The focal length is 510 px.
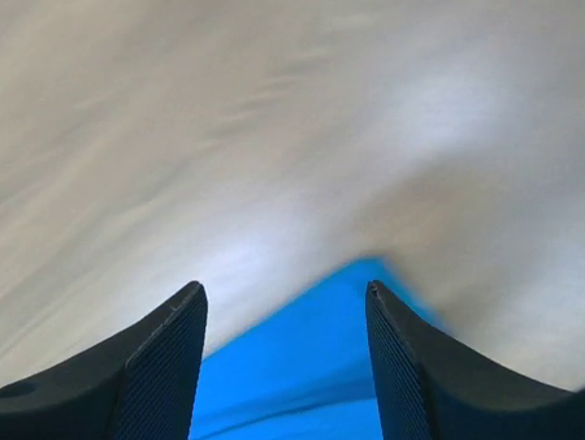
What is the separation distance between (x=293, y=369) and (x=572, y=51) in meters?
0.202

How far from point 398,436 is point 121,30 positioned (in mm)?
257

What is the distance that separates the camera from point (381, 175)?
24.7 centimetres

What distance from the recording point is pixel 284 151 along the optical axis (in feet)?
0.854

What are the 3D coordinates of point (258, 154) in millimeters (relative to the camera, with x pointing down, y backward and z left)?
(-34, -264, 18)

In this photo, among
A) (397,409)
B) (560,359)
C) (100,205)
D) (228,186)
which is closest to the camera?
(397,409)

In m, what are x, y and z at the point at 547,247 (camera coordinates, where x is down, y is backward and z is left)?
(0.013, -0.230, -0.117)

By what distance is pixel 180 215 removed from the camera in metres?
0.280

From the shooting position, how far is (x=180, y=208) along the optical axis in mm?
280

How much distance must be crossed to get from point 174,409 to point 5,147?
25.8cm

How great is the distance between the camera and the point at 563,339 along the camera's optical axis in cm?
23.2

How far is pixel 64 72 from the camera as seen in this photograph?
0.292m

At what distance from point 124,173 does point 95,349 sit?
20.4 centimetres

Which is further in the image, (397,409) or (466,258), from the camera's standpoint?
(466,258)

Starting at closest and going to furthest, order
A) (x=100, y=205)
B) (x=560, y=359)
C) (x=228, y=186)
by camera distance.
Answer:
(x=560, y=359), (x=228, y=186), (x=100, y=205)

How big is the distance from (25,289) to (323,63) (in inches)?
8.87

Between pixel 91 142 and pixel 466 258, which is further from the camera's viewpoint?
pixel 91 142

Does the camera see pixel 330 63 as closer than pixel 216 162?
Yes

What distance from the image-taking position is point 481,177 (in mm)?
235

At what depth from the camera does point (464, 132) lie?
0.235m

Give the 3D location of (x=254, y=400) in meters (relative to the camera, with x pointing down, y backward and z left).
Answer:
(0.099, -0.279, 0.021)

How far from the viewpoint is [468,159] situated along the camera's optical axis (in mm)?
236

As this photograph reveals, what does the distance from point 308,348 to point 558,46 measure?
18.6 cm
